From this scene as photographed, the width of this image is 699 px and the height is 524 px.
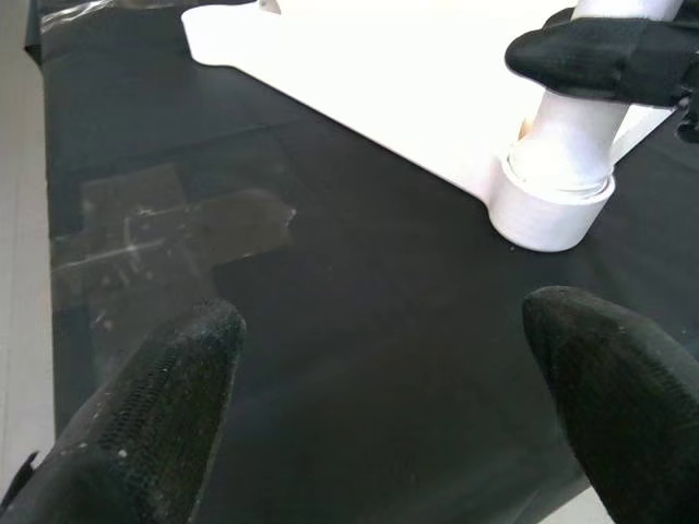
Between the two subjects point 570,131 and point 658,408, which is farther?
point 570,131

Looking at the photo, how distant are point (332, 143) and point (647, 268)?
21.5 centimetres

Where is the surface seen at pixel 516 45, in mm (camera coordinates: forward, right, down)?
(203, 74, -99)

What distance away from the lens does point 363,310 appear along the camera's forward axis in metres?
0.225

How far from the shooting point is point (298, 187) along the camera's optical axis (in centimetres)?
29.2

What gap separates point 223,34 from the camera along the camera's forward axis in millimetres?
377

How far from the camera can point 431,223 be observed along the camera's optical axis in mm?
269

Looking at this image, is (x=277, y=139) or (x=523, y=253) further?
(x=277, y=139)

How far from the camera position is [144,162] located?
30.6 centimetres

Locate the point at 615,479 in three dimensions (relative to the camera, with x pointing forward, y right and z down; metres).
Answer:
(0.071, 0.041, 0.035)

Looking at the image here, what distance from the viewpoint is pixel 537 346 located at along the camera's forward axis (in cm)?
9.5

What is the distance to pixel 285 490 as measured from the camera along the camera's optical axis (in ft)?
0.547

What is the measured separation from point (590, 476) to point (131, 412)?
0.247 feet

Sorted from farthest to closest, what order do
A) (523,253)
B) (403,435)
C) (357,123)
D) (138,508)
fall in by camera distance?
1. (357,123)
2. (523,253)
3. (403,435)
4. (138,508)

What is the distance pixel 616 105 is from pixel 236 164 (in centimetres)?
22.6

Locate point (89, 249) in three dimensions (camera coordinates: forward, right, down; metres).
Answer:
(0.250, -0.149, -0.007)

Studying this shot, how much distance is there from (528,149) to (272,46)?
0.223 metres

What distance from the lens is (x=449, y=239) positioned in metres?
0.260

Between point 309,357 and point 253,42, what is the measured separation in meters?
0.279

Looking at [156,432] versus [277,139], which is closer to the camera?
[156,432]

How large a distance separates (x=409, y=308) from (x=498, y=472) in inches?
3.27

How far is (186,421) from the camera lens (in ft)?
0.228

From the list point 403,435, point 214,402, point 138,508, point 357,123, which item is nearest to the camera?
point 138,508
